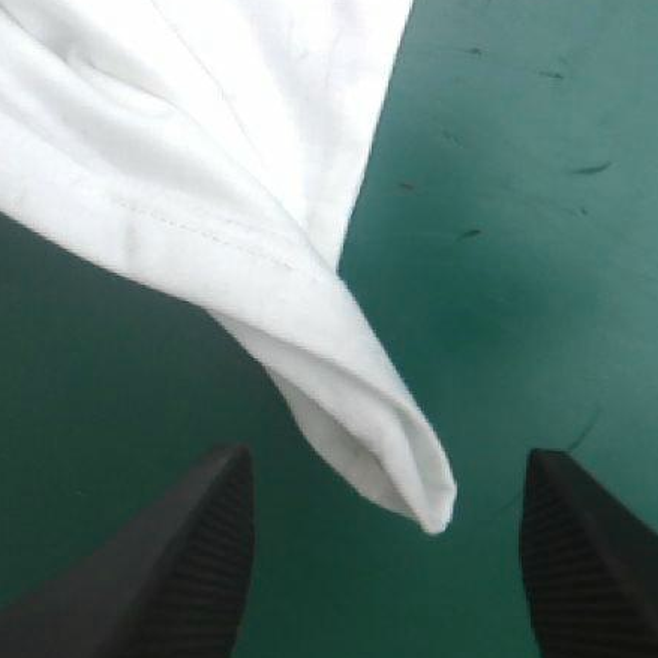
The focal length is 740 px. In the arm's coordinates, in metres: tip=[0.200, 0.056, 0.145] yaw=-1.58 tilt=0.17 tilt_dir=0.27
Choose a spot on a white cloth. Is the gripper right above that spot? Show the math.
White cloth: pixel (176, 129)
Going straight down, the gripper lands at: (392, 435)
Offset right in the image ~ -0.049 m
Offset up in the image ~ 0.061 m
Image right, in the arm's axes = (cos(yaw), sin(yaw)) = (cos(-1.58), sin(-1.58)) = (-0.009, -1.000)
Image up, in the arm's axes = (-sin(yaw), cos(yaw)) = (1.000, -0.009)
Move = offset right * image right + offset up * image up = -0.049 * (-0.009, -1.000) + 0.061 * (1.000, -0.009) = (0.061, 0.048) m
New position = tip + move = (0.200, 0.056) + (0.061, 0.048) = (0.261, 0.104) m
Length of the move = sqrt(0.061**2 + 0.048**2) = 0.078 m
Lined up (within 0.02 m)? 0.078 >= 0.02, so no
